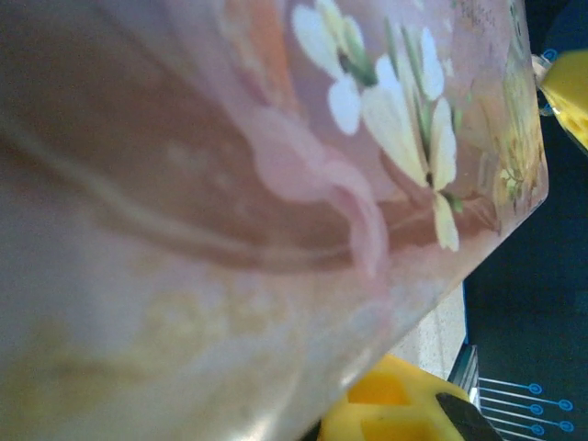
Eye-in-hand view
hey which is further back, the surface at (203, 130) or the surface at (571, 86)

the surface at (571, 86)

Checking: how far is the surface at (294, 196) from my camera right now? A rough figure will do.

5 centimetres from the camera.

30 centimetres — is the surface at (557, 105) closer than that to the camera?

yes

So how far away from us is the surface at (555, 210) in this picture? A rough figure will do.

Approximately 53 centimetres.

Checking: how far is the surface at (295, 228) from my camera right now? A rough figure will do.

Close to 5 centimetres.

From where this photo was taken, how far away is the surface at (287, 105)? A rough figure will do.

Its depth is about 5 centimetres.

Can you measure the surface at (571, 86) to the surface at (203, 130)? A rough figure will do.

18 centimetres or so.

